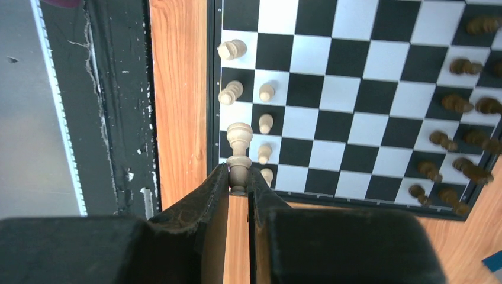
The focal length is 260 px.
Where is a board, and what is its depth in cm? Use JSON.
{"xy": [353, 57], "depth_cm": 24.6}
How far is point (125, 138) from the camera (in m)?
0.336
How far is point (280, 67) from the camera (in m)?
0.258
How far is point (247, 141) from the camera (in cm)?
15.2
